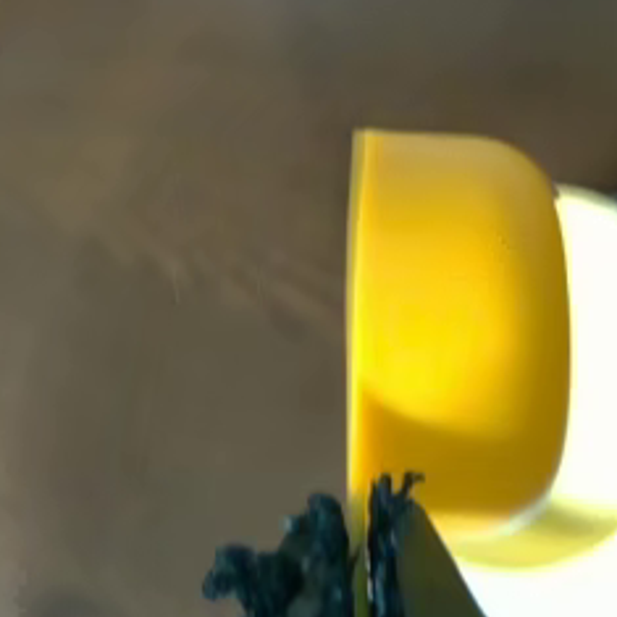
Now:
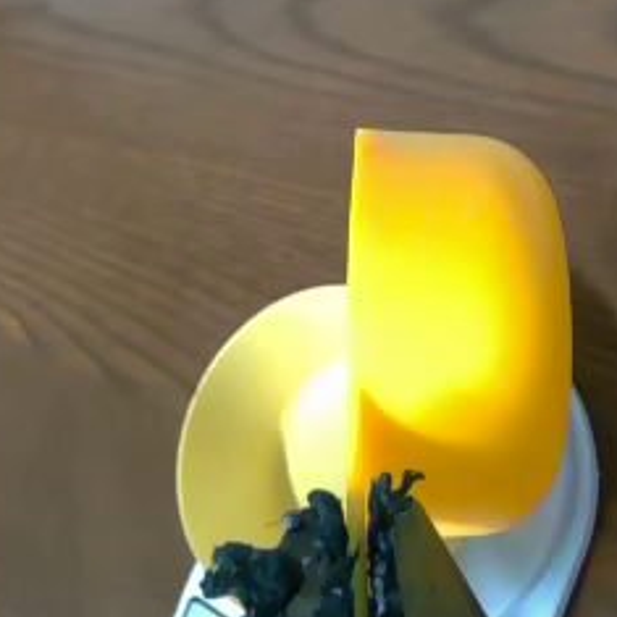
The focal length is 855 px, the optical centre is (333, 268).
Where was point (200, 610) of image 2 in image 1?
hidden
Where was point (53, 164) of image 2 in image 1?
[206, 99]
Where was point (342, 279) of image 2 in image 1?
hidden
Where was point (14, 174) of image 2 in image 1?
[168, 113]
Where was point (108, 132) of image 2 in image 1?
[260, 61]
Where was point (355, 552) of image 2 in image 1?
on the gripper
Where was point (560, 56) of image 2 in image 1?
out of view
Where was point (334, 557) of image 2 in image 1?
on the gripper
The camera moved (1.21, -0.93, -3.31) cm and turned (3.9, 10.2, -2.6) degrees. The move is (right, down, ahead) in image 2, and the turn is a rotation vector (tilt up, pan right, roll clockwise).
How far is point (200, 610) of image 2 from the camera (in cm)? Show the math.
Same point in image 1: hidden, so can't triangulate
Depth ~ 36.7 cm
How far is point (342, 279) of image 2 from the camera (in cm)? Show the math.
Same point in image 1: hidden, so can't triangulate
Depth ~ 42.4 cm
